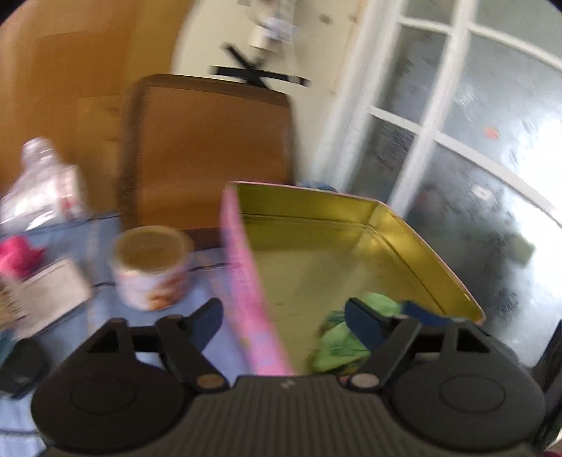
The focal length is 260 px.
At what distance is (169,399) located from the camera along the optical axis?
0.048 metres

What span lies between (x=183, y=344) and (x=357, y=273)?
0.336 meters

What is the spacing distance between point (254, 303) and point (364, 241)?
31.4 cm

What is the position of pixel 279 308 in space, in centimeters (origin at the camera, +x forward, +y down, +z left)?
(26.9, 7.0, 0.9)

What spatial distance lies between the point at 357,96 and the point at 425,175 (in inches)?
10.84

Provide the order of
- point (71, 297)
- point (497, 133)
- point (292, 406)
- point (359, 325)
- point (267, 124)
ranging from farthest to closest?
point (267, 124), point (497, 133), point (71, 297), point (359, 325), point (292, 406)

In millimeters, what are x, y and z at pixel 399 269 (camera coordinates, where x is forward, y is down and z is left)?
(422, 49, -193)

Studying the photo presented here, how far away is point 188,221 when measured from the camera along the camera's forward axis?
40.8 cm

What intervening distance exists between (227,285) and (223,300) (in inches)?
0.99

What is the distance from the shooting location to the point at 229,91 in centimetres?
41.8

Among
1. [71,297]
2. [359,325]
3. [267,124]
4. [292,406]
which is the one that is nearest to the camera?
[292,406]

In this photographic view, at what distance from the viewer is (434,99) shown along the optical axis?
40.5 centimetres

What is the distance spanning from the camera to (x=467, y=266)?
0.431m

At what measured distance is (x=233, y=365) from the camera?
8.52 inches

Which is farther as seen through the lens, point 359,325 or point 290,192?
point 290,192

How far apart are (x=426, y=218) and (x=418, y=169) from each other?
0.104 meters

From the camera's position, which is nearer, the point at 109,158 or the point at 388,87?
the point at 109,158

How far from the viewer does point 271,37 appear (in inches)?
14.13

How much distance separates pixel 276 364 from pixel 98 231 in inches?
12.66

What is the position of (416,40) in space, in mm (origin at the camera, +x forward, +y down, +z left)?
(426, -475, -305)

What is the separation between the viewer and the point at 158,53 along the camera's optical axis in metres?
0.314

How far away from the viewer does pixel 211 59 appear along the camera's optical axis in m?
0.380
